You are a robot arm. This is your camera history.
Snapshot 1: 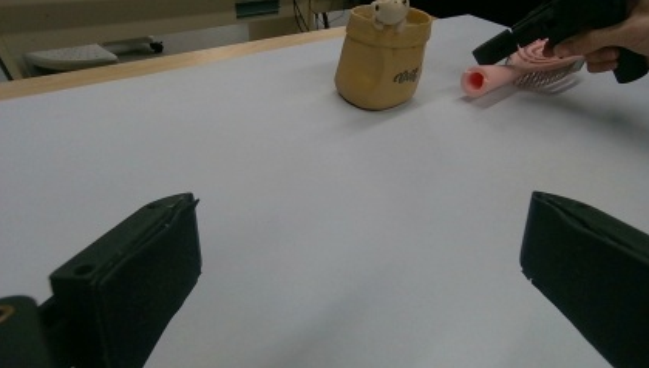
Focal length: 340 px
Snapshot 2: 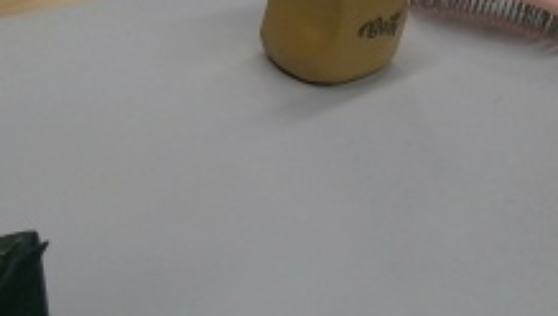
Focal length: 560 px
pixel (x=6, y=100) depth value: 28.2 centimeters
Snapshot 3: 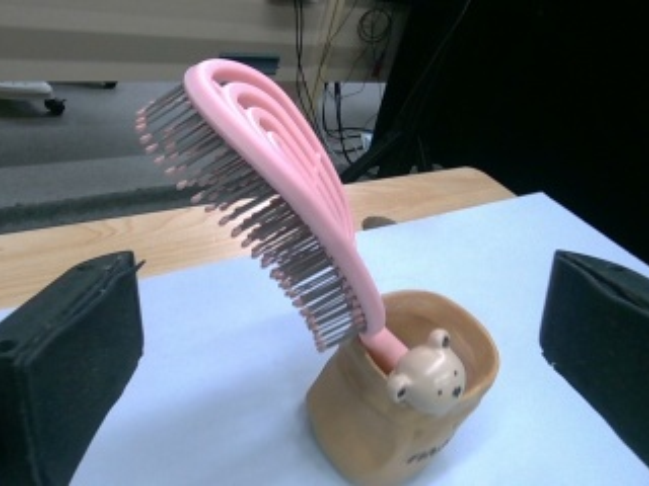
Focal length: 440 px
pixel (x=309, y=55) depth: 149.9 centimeters
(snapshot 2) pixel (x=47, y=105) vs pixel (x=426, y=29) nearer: Pixel (x=47, y=105)
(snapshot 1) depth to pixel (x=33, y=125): 26.3 centimeters
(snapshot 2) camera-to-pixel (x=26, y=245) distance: 8.2 centimeters
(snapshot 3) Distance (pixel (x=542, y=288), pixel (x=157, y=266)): 34.3 centimeters
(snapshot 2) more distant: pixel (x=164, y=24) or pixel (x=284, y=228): Pixel (x=164, y=24)
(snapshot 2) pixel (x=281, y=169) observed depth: 25.6 centimeters
